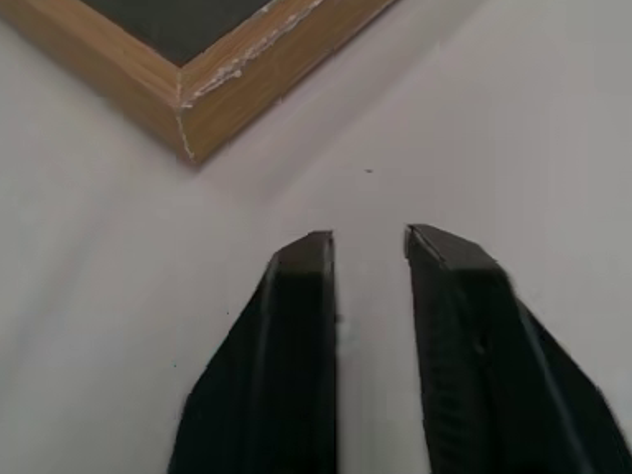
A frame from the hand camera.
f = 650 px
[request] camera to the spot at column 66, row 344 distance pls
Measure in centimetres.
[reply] about 13.6 centimetres
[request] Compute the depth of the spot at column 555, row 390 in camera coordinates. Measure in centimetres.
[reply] about 6.5 centimetres
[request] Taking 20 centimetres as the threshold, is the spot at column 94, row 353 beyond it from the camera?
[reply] no
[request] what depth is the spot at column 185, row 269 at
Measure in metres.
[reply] about 0.144 metres
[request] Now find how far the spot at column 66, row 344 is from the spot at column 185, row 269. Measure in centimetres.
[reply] about 2.8 centimetres
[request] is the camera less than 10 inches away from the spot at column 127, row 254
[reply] yes
